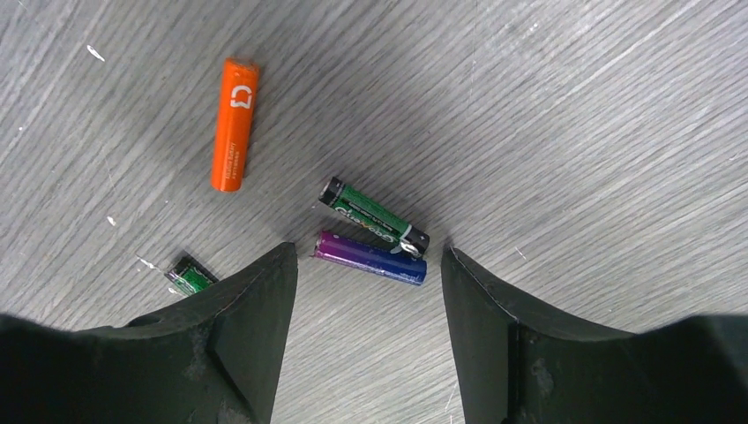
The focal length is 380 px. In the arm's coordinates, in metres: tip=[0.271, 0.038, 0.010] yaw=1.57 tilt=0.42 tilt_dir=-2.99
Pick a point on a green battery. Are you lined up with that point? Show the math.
Green battery: at (341, 198)
Spot straight below the gripper: (368, 256)
Gap right in the picture: about -0.008 m
Gap up in the picture: about 0.028 m
Picture right, in the arm's axes = (cos(yaw), sin(yaw)) = (cos(1.57), sin(1.57)) = (0.001, 1.000)
Picture up, in the arm's axes = (-sin(yaw), cos(yaw)) = (-1.000, 0.001)
Move = gap right * picture right + gap up * picture up = -0.008 * (0.001, 1.000) + 0.028 * (-1.000, 0.001) = (-0.028, -0.008) m
Goal = tip + move = (0.271, 0.038) + (-0.028, -0.008) = (0.243, 0.030) m
Distance to move = sqrt((-0.028)^2 + (-0.008)^2) = 0.029 m
Lined up (within 0.02 m)? 0.029 >= 0.02, so no
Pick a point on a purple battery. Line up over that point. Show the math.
Purple battery: at (341, 251)
Spot straight below the gripper: (368, 256)
Gap right in the picture: about -0.009 m
Gap up in the picture: about 0.005 m
Picture right, in the arm's axes = (cos(yaw), sin(yaw)) = (cos(1.57), sin(1.57)) = (0.001, 1.000)
Picture up, in the arm's axes = (-sin(yaw), cos(yaw)) = (-1.000, 0.001)
Move = gap right * picture right + gap up * picture up = -0.009 * (0.001, 1.000) + 0.005 * (-1.000, 0.001) = (-0.005, -0.009) m
Goal = tip + move = (0.271, 0.038) + (-0.005, -0.009) = (0.266, 0.029) m
Distance to move = sqrt((-0.005)^2 + (-0.009)^2) = 0.010 m
Lined up to begin with (within 0.02 m)? 0.010 < 0.02, so yes
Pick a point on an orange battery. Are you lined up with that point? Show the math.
Orange battery: at (240, 71)
Spot straight below the gripper: (368, 256)
Gap right in the picture: about -0.036 m
Gap up in the picture: about 0.070 m
Picture right, in the arm's axes = (cos(yaw), sin(yaw)) = (cos(1.57), sin(1.57)) = (0.001, 1.000)
Picture up, in the arm's axes = (-sin(yaw), cos(yaw)) = (-1.000, 0.001)
Move = gap right * picture right + gap up * picture up = -0.036 * (0.001, 1.000) + 0.070 * (-1.000, 0.001) = (-0.070, -0.036) m
Goal = tip + move = (0.271, 0.038) + (-0.070, -0.036) = (0.201, 0.002) m
Distance to move = sqrt((-0.070)^2 + (-0.036)^2) = 0.079 m
Lined up (within 0.02 m)? 0.079 >= 0.02, so no
